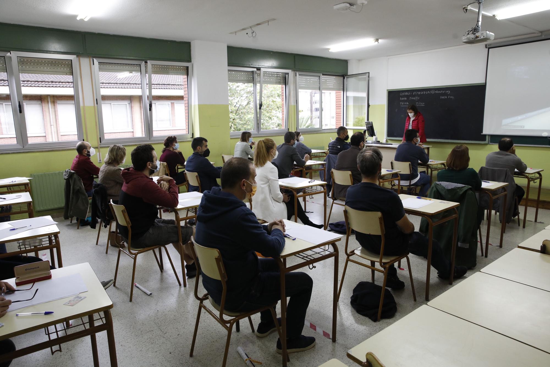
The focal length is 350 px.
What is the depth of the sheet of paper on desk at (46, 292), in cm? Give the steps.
Opposite edges: (8, 298), (83, 280)
True size ≈ 34.0 cm
Size in the image = √((83 - 8)² + (298 - 280)²) = 77 px
Depth = focal length × true size / size in the image = 350 × 34.0 / 77 = 154.5 cm
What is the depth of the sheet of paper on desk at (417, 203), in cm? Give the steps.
Opposite edges: (402, 201), (433, 201)
True size ≈ 26.7 cm
Size in the image = 433 - 402 = 31 px
Depth = focal length × true size / size in the image = 350 × 26.7 / 31 = 301.5 cm
